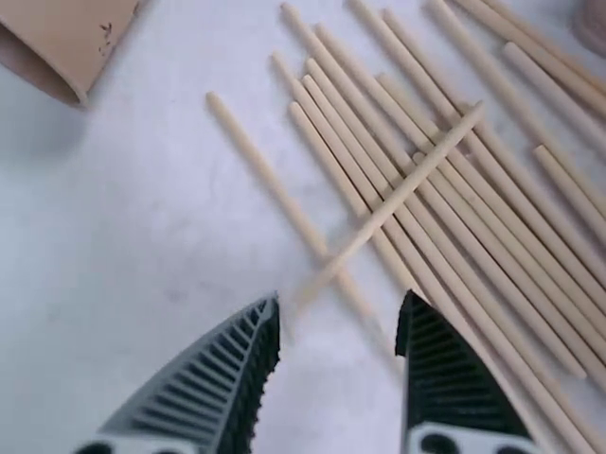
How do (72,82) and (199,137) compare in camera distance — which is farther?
(199,137)

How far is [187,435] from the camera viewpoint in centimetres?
8.0

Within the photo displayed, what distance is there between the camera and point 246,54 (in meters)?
0.192

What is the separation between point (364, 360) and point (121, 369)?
3.83 inches

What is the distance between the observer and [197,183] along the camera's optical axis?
0.184 m

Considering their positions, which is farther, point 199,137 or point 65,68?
point 199,137

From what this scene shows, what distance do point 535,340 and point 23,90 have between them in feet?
0.813

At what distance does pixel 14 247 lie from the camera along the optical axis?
7.46 inches

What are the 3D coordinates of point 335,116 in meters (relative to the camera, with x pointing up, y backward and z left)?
(0.046, -0.179, -0.013)

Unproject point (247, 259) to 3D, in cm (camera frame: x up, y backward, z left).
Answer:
(-1.3, -17.5, 2.3)

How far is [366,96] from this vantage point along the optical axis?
0.590ft

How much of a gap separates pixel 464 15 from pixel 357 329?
0.139 meters

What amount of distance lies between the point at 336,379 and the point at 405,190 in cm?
7.8

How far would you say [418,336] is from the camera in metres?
0.108

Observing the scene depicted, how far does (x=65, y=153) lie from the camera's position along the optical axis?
195 millimetres

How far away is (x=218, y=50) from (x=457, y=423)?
177 millimetres

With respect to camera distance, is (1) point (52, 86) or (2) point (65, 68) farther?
(1) point (52, 86)

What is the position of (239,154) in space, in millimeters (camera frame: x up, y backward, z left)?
(31, -184, 28)

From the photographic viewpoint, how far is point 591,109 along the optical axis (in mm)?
168

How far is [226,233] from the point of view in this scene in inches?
7.01

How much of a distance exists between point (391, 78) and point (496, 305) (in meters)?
0.100
